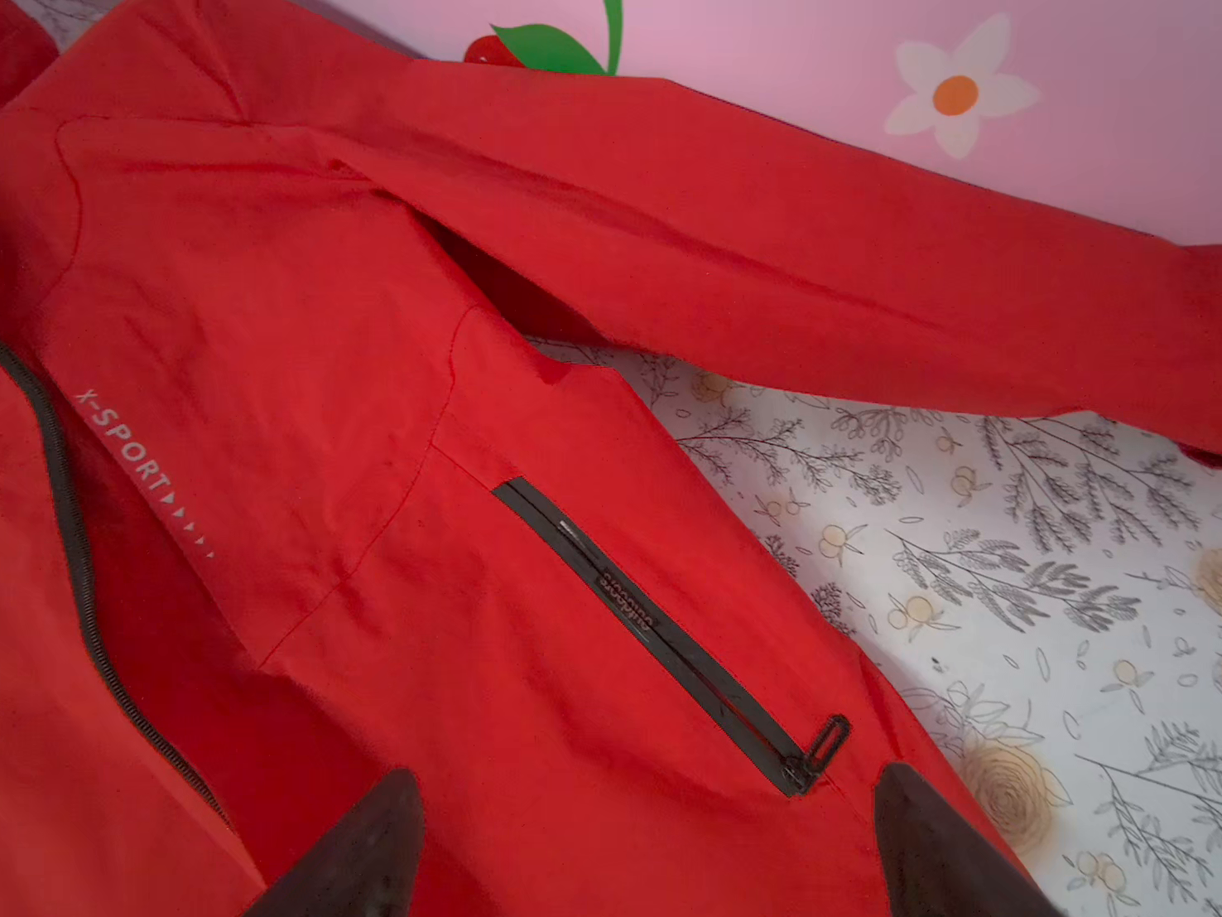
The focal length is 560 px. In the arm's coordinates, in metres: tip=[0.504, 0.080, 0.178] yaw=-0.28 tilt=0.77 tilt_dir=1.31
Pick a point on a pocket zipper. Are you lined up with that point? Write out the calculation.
Pocket zipper: pixel (794, 768)
Where the gripper would land if lowered vertically: (653, 727)
Error right in the picture ≈ 0.060 m
Error up in the picture ≈ -0.014 m
Picture right, in the arm's axes = (cos(yaw), sin(yaw)) = (cos(-0.28), sin(-0.28)) = (0.961, -0.276)
Picture up, in the arm's axes = (-sin(yaw), cos(yaw)) = (0.276, 0.961)
Move = error right × picture right + error up × picture up = 0.060 × (0.961, -0.276) + (-0.014) × (0.276, 0.961) = (0.054, -0.030) m
New position = tip + move = (0.504, 0.080) + (0.054, -0.030) = (0.558, 0.050) m
Distance to move = √(0.054² + (-0.030)²) = 0.062 m
Lined up (within 0.02 m)? 0.062 ≥ 0.02, so no
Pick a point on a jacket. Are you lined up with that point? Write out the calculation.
Jacket: pixel (275, 543)
Where the gripper would land if lowered vertically: (653, 727)
Error right in the picture ≈ -0.176 m
Error up in the picture ≈ 0.073 m
Picture right, in the arm's axes = (cos(yaw), sin(yaw)) = (cos(-0.28), sin(-0.28)) = (0.961, -0.276)
Picture up, in the arm's axes = (-sin(yaw), cos(yaw)) = (0.276, 0.961)
Move = error right × picture right + error up × picture up = -0.176 × (0.961, -0.276) + 0.073 × (0.276, 0.961) = (-0.149, 0.119) m
New position = tip + move = (0.504, 0.080) + (-0.149, 0.119) = (0.355, 0.199) m
Distance to move = √((-0.149)² + 0.119²) = 0.191 m
Lined up (within 0.02 m)? 0.191 ≥ 0.02, so no
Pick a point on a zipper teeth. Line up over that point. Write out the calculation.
Zipper teeth: pixel (70, 523)
Where the gripper would land if lowered vertically: (653, 727)
Error right in the picture ≈ -0.247 m
Error up in the picture ≈ 0.075 m
Picture right, in the arm's axes = (cos(yaw), sin(yaw)) = (cos(-0.28), sin(-0.28)) = (0.961, -0.276)
Picture up, in the arm's axes = (-sin(yaw), cos(yaw)) = (0.276, 0.961)
Move = error right × picture right + error up × picture up = -0.247 × (0.961, -0.276) + 0.075 × (0.276, 0.961) = (-0.217, 0.140) m
New position = tip + move = (0.504, 0.080) + (-0.217, 0.140) = (0.287, 0.220) m
Distance to move = √((-0.217)² + 0.140²) = 0.258 m
Lined up to begin with (within 0.02 m)? 0.258 ≥ 0.02, so no
